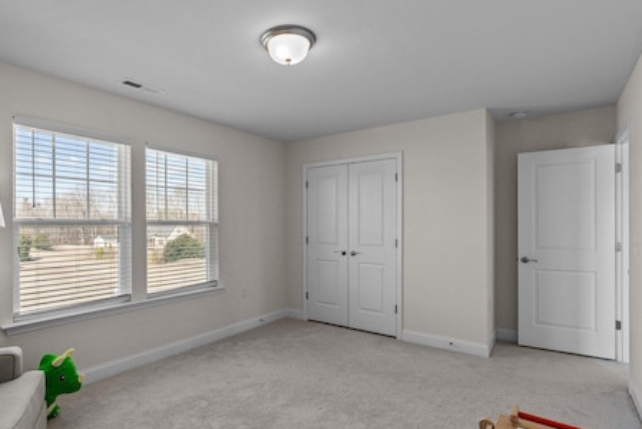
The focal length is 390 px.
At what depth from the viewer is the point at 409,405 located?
292 centimetres

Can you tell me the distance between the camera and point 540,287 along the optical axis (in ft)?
14.5

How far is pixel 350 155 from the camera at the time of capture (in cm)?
504

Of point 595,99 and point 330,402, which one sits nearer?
point 330,402

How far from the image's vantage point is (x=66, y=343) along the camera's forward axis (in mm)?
2893

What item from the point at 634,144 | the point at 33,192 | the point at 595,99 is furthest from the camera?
the point at 595,99

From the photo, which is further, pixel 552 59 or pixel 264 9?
pixel 552 59

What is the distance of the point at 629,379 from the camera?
3.31m

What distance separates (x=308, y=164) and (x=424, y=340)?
2620mm

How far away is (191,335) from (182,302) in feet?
1.25

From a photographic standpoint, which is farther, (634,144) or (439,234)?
(439,234)

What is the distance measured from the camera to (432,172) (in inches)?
177

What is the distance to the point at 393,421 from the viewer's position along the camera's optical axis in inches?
105

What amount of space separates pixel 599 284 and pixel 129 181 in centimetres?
464

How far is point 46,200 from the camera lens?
2.83 meters

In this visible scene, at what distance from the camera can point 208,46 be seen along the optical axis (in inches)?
99.7

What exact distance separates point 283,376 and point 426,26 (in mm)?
2828

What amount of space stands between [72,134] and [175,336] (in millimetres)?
2139

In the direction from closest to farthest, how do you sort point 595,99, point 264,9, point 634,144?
point 264,9
point 634,144
point 595,99

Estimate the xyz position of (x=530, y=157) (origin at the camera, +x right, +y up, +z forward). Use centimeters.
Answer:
(217, 59, 446)

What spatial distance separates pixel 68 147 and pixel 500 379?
13.5ft

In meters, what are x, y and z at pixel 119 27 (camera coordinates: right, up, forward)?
(-1.21, 1.11, 2.24)

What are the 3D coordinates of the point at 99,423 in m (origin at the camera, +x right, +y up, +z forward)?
(-1.46, -1.38, 2.37)
